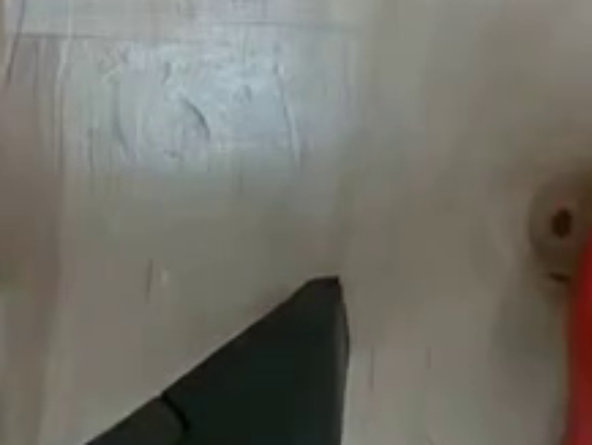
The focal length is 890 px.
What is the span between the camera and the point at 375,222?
0.106m

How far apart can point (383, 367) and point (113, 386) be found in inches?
1.31

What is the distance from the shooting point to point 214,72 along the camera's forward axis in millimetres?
105

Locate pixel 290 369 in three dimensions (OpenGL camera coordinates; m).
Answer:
(0.000, -0.013, -0.082)

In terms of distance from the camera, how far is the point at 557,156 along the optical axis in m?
0.102

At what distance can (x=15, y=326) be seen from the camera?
114mm

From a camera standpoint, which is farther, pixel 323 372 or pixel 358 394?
pixel 358 394

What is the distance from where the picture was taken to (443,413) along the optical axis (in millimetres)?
109

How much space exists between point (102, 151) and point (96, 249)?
1.2 centimetres

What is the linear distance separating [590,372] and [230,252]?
45mm

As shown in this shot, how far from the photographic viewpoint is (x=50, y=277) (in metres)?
0.112

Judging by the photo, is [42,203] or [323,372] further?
[42,203]

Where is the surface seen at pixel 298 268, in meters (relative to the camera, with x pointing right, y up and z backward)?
(0.001, -0.005, -0.108)

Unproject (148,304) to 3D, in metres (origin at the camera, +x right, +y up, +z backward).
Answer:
(-0.017, -0.010, -0.112)

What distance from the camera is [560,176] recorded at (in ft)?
0.336

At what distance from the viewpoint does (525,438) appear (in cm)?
10.9

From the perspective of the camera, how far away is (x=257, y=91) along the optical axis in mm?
105

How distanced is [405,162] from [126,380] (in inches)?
1.71

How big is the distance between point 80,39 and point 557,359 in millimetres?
68
